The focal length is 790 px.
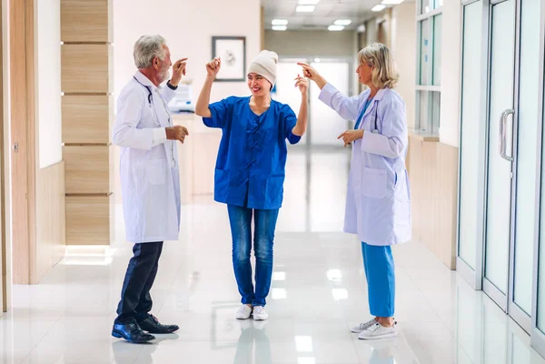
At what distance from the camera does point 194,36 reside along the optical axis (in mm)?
10195

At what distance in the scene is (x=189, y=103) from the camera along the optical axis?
9.84 metres

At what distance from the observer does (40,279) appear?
561 centimetres

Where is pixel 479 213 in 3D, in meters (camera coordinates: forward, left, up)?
(5.35, -1.41, -0.21)

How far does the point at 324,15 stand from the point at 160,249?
39.8ft

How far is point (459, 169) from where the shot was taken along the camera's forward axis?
590cm

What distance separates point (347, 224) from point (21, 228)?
95.7 inches

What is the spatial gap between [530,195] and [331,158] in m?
11.2

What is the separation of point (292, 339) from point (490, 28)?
8.30ft

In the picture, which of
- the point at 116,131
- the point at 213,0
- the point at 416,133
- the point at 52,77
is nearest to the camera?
the point at 116,131

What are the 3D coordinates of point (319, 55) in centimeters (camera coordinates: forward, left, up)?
(1902, -113, 307)

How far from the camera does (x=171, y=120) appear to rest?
4.30 m

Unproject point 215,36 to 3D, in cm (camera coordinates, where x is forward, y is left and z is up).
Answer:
(1020, 74, 188)

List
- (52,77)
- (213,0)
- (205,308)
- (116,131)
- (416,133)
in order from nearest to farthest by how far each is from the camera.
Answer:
(116,131) → (205,308) → (52,77) → (416,133) → (213,0)

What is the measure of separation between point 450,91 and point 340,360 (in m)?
3.01

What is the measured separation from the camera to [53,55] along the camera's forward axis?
19.9 ft

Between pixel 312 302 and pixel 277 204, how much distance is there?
90 cm

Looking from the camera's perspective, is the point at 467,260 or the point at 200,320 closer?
the point at 200,320

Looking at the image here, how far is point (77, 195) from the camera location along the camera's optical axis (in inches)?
254

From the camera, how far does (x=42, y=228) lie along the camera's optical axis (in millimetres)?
5715

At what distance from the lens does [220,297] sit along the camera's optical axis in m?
5.12

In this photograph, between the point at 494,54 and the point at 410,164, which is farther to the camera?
the point at 410,164

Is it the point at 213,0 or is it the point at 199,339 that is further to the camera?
the point at 213,0
